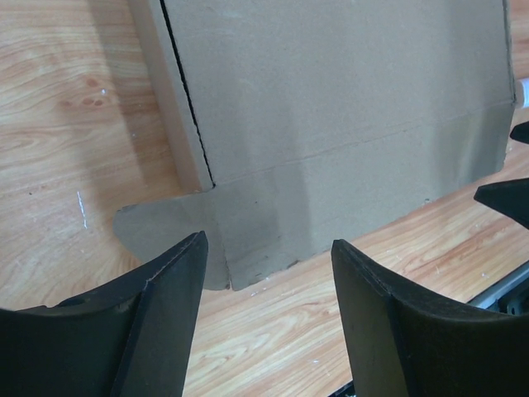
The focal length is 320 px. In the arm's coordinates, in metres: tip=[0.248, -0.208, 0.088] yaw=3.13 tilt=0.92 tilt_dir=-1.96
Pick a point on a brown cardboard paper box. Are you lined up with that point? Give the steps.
Brown cardboard paper box: pixel (329, 116)
Spot straight below the gripper: (250, 235)
Offset right in the image ≈ 0.044 m
Offset up in the image ≈ 0.066 m
Image right, in the arm's axes = (cos(yaw), sin(yaw)) = (cos(3.13), sin(3.13)) = (-1.000, 0.012)
Image up, in the arm's axes = (-sin(yaw), cos(yaw)) = (-0.012, -1.000)
Move = offset right × image right + offset up × image up = 0.044 × (-1.000, 0.012) + 0.066 × (-0.012, -1.000) = (-0.045, -0.065) m
New position = tip + move = (0.248, -0.208) + (-0.045, -0.065) = (0.203, -0.273) m
Distance to move = √((-0.045)² + (-0.065)²) = 0.079 m
Lined up (within 0.02 m)? 0.079 ≥ 0.02, so no
